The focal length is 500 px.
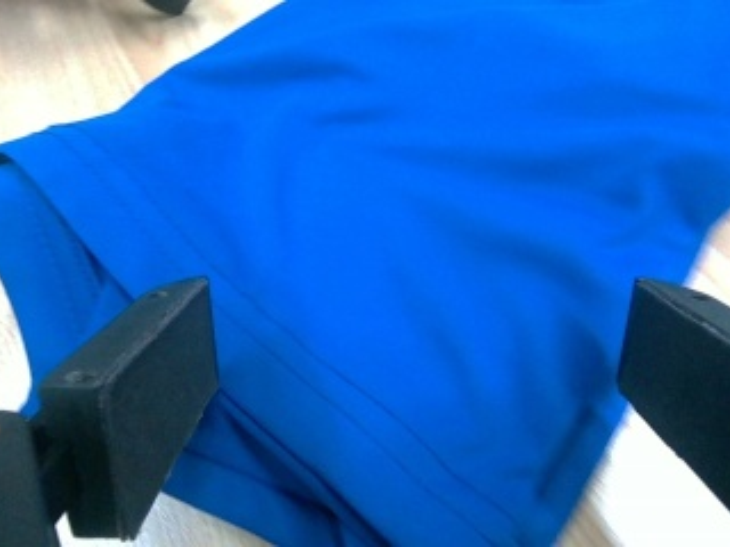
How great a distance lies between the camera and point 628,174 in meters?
0.130

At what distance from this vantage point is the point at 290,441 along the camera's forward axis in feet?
0.299

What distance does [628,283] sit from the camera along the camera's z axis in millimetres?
110

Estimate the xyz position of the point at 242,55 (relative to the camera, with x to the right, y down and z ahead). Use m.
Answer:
(-0.041, -0.073, 0.165)

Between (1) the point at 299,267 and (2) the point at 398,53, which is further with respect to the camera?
(2) the point at 398,53

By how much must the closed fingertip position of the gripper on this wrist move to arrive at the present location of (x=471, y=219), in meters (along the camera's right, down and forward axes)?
(0.016, -0.022, 0.011)

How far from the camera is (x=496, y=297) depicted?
110 millimetres

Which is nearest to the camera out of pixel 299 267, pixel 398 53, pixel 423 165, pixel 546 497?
pixel 546 497

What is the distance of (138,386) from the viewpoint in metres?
0.068

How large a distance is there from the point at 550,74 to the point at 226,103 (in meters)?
0.102

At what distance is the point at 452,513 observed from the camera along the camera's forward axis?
0.087 m

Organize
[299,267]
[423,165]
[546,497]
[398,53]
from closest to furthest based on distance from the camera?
[546,497]
[299,267]
[423,165]
[398,53]

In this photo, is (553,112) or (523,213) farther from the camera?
(553,112)

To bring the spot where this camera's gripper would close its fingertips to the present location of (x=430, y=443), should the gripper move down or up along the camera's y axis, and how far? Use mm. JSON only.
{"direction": "down", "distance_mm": 24}

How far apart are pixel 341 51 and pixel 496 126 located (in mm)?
57

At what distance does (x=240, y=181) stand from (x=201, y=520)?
82 millimetres

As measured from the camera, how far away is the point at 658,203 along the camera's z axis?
12.6 cm

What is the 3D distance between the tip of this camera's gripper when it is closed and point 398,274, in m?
0.009

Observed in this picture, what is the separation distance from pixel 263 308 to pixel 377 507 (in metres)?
0.046

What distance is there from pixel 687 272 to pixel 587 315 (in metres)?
0.032

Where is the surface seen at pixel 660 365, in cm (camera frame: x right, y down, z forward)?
(5.0, 1.6, 8.3)

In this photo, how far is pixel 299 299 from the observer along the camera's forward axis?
0.109 meters

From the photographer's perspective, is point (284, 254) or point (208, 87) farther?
point (208, 87)

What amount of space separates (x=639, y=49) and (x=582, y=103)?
3.5 centimetres

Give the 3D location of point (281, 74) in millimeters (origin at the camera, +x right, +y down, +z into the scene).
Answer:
(-27, -65, 162)

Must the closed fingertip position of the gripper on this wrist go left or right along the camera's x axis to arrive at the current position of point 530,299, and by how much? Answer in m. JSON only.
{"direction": "right", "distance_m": 0.026}

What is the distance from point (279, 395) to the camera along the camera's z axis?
0.095 metres
